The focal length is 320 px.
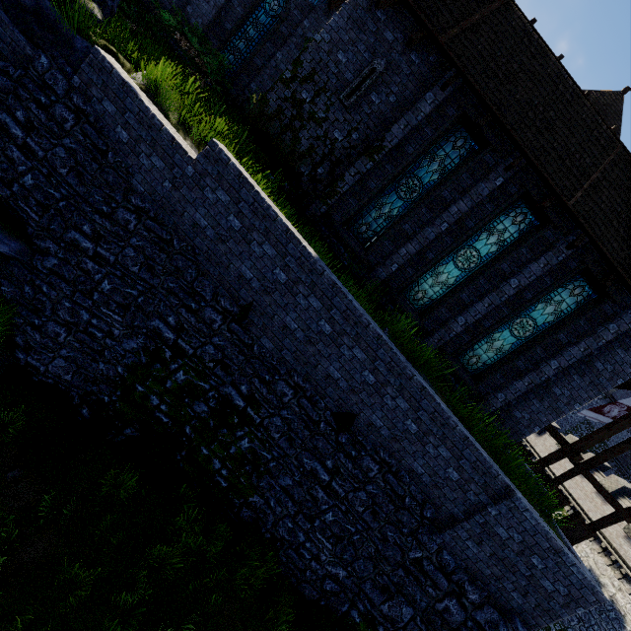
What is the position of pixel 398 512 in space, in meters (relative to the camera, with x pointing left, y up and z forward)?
(-1.99, -4.69, 7.52)

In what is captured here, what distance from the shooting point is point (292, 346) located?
23.7ft

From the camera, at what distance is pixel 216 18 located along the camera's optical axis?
12.8m

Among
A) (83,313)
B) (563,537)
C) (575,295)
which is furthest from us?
(575,295)

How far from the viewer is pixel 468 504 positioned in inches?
290

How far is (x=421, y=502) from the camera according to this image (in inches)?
295

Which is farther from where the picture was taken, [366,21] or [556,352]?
[556,352]

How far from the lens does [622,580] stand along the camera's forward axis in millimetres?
22438

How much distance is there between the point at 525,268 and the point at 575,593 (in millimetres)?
8310

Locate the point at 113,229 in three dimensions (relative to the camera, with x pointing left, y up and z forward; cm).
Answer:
(452, 194, 708)

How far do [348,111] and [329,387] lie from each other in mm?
8670

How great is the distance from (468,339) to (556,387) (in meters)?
3.49

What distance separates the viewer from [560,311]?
1036 centimetres

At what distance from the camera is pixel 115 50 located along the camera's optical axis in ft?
26.5

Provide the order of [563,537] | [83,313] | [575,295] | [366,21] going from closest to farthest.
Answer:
[83,313], [563,537], [366,21], [575,295]

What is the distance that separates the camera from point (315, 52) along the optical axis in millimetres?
9867

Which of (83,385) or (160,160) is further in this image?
(83,385)

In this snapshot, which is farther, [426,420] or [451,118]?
[451,118]

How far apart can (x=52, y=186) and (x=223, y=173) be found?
3916 millimetres

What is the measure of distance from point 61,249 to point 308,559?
934cm

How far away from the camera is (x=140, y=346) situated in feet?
24.1

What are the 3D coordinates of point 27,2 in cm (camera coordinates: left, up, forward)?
(627, 681, 686)

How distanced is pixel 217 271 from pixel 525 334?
10121mm
